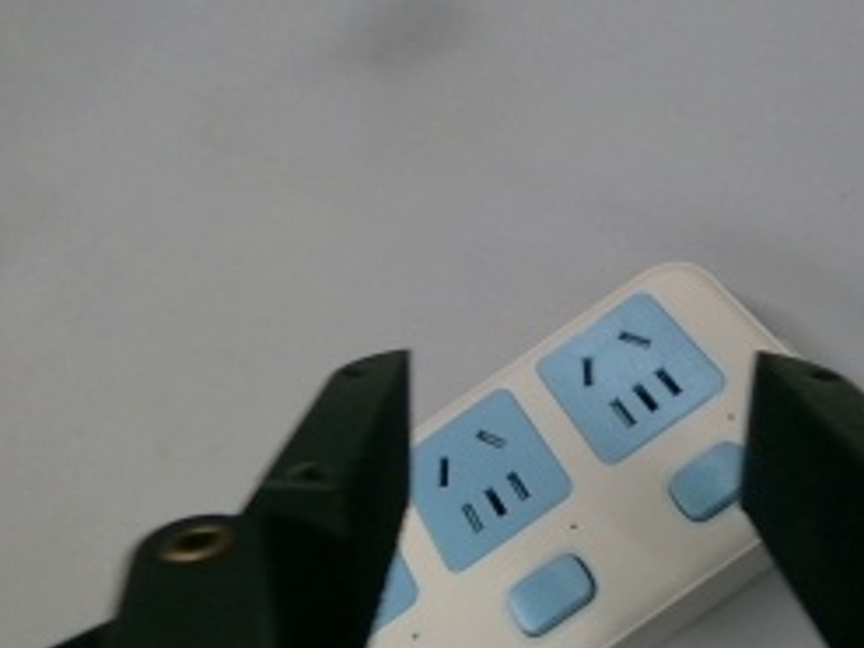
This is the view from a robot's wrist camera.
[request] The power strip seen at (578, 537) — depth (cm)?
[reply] Roughly 16.3 centimetres from the viewpoint.
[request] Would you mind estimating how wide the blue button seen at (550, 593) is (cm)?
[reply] My estimate is 1.1 centimetres.
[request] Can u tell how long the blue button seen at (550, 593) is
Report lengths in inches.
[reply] It measures roughly 0.7 inches.
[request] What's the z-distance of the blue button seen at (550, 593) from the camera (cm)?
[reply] Looks like 15.9 centimetres.
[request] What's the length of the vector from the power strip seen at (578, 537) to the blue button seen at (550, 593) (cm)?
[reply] Roughly 1.3 centimetres.
